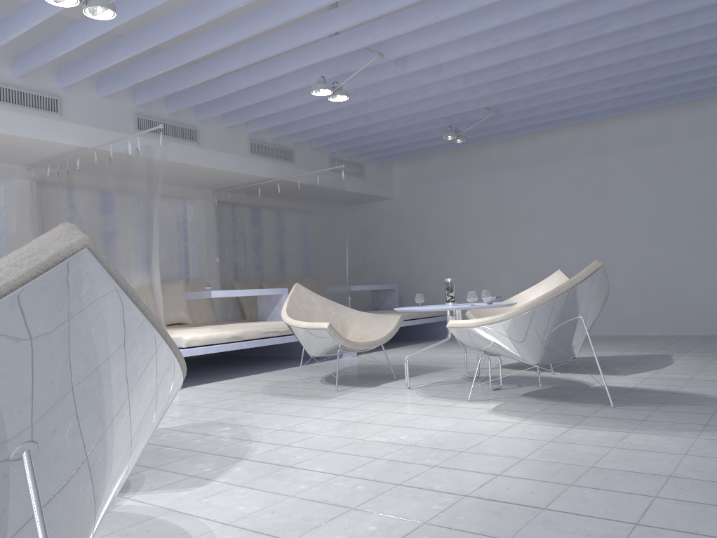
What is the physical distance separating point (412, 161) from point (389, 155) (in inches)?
18.3

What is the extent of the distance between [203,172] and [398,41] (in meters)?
2.68

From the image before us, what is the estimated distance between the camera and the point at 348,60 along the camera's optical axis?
5067mm

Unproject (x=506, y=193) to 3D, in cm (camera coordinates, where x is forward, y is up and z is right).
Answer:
(806, 98, 192)

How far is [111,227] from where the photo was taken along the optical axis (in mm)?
5046

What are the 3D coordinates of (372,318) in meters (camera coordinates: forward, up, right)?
(4.87, -0.39, 0.11)

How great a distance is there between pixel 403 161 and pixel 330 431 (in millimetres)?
6502

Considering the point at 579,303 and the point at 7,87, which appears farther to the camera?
the point at 7,87

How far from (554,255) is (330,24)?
4.56 metres

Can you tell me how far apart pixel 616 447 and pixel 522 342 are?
0.93 metres

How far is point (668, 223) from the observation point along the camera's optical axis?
694cm

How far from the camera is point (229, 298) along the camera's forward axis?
292 inches

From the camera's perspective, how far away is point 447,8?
163 inches

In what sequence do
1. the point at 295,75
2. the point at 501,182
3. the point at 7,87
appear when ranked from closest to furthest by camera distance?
the point at 7,87 → the point at 295,75 → the point at 501,182

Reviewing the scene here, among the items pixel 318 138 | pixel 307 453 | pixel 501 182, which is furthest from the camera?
pixel 501 182

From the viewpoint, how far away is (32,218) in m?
5.67

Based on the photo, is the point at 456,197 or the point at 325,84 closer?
the point at 325,84

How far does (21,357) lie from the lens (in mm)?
749

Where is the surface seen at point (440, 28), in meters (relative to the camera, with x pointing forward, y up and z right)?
(4.57, 1.77, 0.60)

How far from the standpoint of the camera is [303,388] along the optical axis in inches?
174

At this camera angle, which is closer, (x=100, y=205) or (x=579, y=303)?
(x=579, y=303)

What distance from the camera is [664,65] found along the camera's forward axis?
18.3 ft

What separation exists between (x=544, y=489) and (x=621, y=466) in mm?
384
